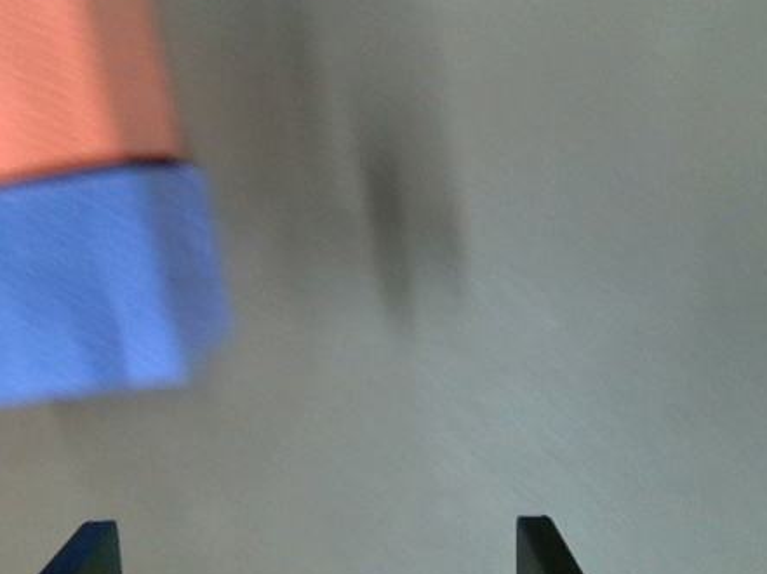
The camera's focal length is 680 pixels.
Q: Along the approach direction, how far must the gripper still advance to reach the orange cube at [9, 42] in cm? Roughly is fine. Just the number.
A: 2
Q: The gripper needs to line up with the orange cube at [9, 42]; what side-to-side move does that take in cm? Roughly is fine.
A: 8 to the left
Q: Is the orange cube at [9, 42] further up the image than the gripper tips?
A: yes
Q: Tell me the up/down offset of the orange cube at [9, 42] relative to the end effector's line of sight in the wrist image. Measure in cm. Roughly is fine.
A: 12 up
